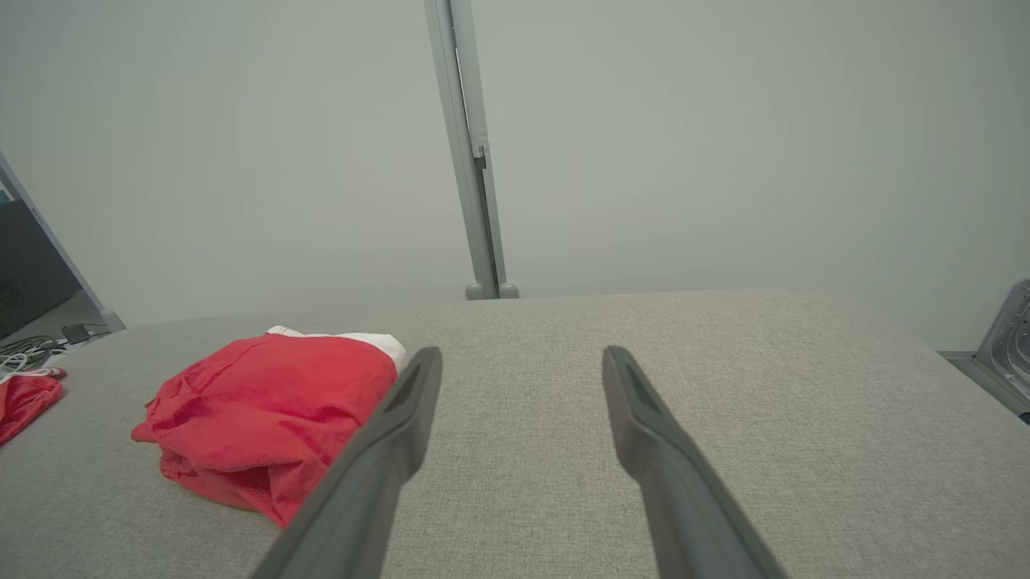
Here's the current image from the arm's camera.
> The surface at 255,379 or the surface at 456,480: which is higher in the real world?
The surface at 255,379
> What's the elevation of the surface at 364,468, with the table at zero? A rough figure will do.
17 centimetres
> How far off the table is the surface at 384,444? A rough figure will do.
17 centimetres
